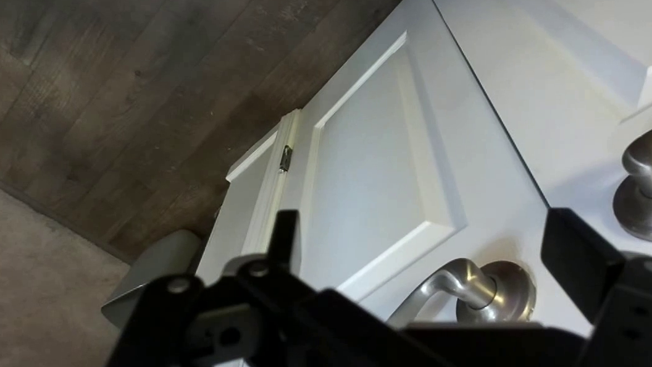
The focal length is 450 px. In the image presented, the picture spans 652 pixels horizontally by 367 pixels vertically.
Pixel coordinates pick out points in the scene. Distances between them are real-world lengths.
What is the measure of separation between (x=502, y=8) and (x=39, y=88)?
4.079 feet

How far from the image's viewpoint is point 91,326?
73.94 inches

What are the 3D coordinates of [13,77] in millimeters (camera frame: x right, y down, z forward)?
(-866, -294, 1288)

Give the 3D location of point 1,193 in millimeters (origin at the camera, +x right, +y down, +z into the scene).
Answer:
(-1055, 33, 1512)

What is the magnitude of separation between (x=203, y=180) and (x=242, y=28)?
512 mm

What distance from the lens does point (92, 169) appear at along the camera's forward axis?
1455 millimetres

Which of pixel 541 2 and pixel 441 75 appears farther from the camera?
pixel 441 75

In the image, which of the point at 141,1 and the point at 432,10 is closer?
the point at 432,10

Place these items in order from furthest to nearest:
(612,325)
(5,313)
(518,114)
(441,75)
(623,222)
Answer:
(5,313)
(441,75)
(518,114)
(623,222)
(612,325)

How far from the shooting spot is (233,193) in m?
1.259

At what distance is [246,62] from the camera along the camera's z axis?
1222mm

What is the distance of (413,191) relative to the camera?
0.538 m

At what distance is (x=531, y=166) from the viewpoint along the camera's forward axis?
1.293 feet

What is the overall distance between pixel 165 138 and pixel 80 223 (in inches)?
19.86

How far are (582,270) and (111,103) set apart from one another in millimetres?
1392

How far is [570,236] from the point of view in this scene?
14.0cm

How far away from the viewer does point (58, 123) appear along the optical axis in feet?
4.483

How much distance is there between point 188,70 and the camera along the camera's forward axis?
124.6cm

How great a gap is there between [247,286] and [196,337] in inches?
0.62

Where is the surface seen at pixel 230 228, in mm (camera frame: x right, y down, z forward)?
(-219, 105, 1053)

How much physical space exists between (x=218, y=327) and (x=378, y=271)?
40.5cm

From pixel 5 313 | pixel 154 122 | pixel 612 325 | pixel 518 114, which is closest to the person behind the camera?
pixel 612 325

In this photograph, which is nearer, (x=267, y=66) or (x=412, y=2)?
(x=412, y=2)
